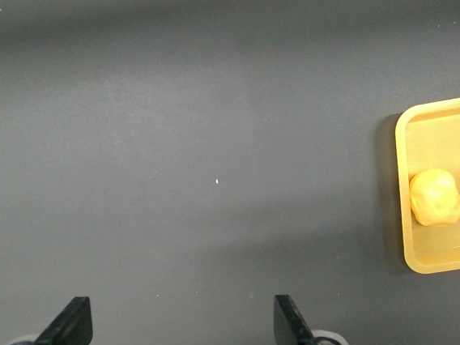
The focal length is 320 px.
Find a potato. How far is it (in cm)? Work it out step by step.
Location: (435, 197)
Edge pixels: (432, 170), (436, 224)
Size in pixels = √((436 - 432)² + (224 - 170)²) = 54 px
Physical size ≈ 8.1 cm
Distance from the camera = focal length × physical size / size in pixels = 320 × 8.1 / 54 = 48.0 cm
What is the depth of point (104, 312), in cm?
54.3
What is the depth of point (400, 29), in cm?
46.8
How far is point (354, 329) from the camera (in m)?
0.540
